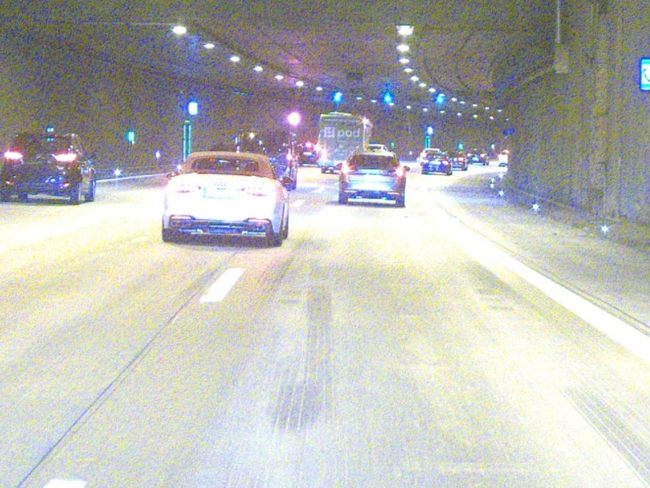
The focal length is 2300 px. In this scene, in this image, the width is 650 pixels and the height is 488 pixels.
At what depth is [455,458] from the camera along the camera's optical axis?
37.2ft

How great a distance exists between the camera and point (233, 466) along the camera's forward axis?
35.6 feet

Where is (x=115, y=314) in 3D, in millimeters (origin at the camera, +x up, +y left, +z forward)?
(-603, 1806, 19852)

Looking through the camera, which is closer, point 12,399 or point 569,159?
point 12,399

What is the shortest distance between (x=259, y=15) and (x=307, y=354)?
4922cm

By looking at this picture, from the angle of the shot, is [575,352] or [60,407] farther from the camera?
[575,352]

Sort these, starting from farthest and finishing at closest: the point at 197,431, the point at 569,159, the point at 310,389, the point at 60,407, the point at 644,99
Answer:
the point at 569,159, the point at 644,99, the point at 310,389, the point at 60,407, the point at 197,431

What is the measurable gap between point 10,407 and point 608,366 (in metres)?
4.87

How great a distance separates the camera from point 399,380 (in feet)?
49.7

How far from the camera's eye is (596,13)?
61.7 m

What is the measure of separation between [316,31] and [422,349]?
5778cm

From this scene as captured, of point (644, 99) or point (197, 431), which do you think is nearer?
point (197, 431)

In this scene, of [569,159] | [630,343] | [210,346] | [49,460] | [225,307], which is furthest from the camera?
[569,159]

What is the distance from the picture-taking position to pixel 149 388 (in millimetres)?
14288

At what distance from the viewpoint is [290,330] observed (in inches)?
741

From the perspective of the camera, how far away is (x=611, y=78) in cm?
5739

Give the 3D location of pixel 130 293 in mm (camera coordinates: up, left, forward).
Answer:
(-485, 1913, 22716)

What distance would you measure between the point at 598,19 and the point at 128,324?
142ft

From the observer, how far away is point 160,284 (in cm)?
2407

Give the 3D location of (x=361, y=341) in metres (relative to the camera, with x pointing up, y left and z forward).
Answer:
(-0.76, -0.29, 18.14)

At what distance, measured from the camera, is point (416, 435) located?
12169mm

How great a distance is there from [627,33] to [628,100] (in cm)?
154

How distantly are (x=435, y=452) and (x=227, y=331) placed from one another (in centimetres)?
725
